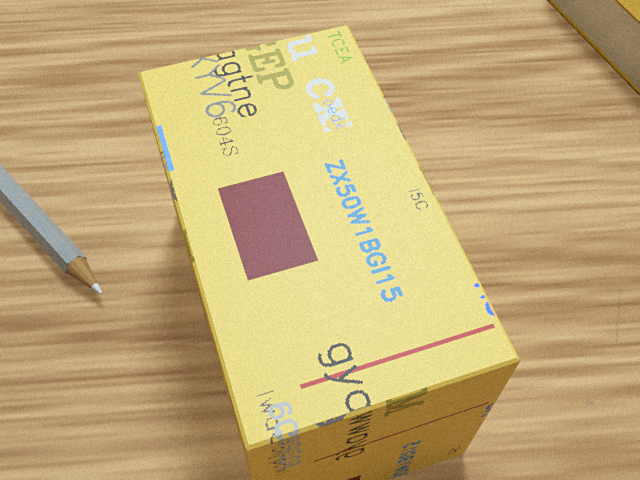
The box near (324, 264) is at a depth of 18.1 cm.
The actual distance between the box near (324, 264) and the spot at (198, 331) is close to 8.7 cm.
Measured from the camera, the farther of the spot at (583, 321) and the spot at (425, 221) is the spot at (583, 321).
The spot at (337, 189) lies at roughly 19.3 cm from the camera.
